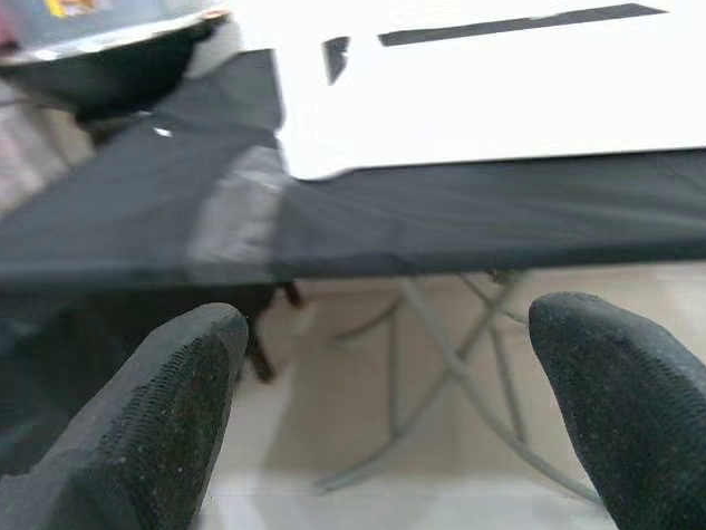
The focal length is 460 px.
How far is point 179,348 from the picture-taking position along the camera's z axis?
0.077 meters

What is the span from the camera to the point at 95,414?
0.212ft

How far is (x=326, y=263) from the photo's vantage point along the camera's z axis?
278 millimetres

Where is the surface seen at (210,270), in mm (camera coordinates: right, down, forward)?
(-89, 4, 290)

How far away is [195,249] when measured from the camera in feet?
0.967

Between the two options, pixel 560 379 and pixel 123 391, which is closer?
pixel 123 391

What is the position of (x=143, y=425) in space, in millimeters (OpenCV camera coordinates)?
(-29, 22, 64)

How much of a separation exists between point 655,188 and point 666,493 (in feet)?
0.918

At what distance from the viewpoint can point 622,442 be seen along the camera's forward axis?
7.1 cm

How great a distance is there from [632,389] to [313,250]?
0.731 feet

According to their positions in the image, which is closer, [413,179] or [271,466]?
[413,179]

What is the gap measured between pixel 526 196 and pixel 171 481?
0.276m

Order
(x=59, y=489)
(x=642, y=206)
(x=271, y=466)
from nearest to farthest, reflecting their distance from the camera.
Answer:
(x=59, y=489) < (x=642, y=206) < (x=271, y=466)

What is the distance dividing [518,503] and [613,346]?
874 mm

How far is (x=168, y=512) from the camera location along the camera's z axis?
6.7 cm

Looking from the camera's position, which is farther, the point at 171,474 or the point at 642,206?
the point at 642,206

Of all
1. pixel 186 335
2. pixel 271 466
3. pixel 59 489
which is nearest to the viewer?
pixel 59 489

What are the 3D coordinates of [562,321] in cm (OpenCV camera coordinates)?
(4.2, 1.1, 9.1)

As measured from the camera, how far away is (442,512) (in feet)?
2.640

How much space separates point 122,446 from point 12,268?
0.328 metres

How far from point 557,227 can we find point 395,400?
0.790m

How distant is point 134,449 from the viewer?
0.062 m

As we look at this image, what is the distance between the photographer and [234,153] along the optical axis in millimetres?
399
